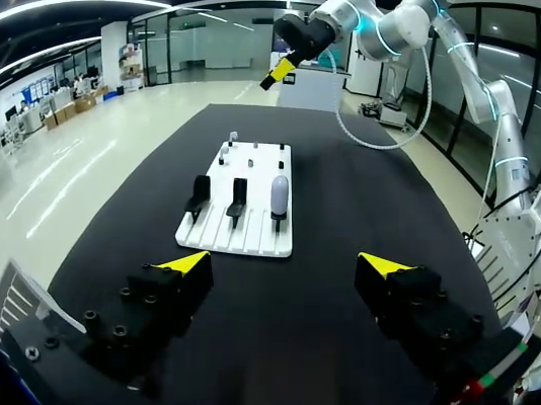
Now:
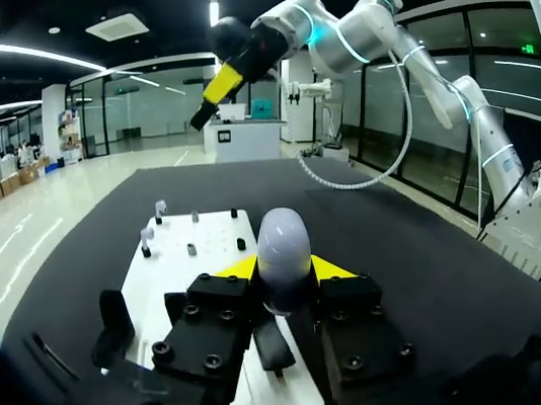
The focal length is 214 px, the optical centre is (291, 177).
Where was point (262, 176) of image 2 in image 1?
[310, 124]
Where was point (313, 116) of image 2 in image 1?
[380, 73]
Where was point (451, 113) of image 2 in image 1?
[479, 110]
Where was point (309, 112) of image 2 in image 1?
[376, 69]
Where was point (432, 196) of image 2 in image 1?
[468, 180]
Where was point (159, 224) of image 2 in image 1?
[230, 146]
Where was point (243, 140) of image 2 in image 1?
[306, 84]
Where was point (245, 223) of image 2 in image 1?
[288, 153]
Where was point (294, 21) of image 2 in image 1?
[341, 17]
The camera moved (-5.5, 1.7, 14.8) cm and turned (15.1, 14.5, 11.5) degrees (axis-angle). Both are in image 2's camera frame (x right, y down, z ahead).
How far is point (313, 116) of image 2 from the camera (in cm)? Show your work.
Match in image 1: (380, 73)
Lens distortion: too large to triangulate
Depth by eye ≈ 436.9 cm
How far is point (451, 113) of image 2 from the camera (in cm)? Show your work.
Match in image 1: (479, 110)
Lens distortion: too large to triangulate
Depth by eye ≈ 47.4 cm
